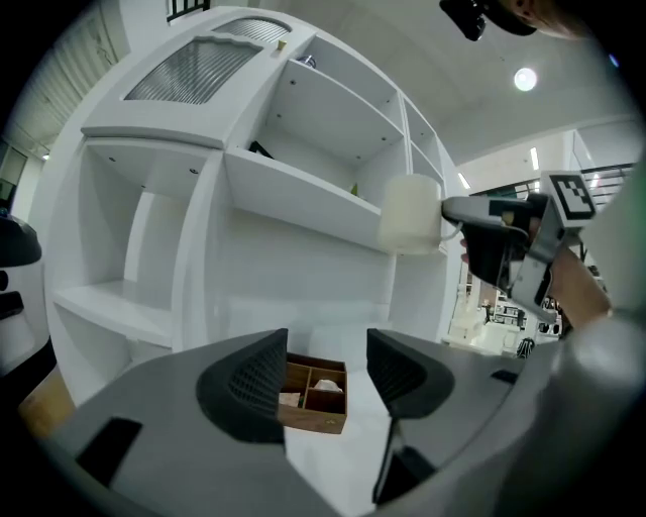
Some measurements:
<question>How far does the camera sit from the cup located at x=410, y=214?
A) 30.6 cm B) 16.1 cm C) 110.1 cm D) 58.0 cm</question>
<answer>B)</answer>
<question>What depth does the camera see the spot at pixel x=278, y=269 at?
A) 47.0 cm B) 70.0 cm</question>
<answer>A)</answer>
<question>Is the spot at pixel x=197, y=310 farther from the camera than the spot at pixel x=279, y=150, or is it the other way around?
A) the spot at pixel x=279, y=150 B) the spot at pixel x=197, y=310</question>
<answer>A)</answer>
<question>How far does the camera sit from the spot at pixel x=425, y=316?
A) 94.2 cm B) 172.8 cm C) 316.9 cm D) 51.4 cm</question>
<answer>D)</answer>
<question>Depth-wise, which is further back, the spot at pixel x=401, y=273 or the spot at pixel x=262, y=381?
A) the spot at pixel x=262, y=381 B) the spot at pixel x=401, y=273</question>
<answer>B)</answer>
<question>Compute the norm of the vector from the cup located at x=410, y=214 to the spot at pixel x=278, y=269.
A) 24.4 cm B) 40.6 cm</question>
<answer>B)</answer>
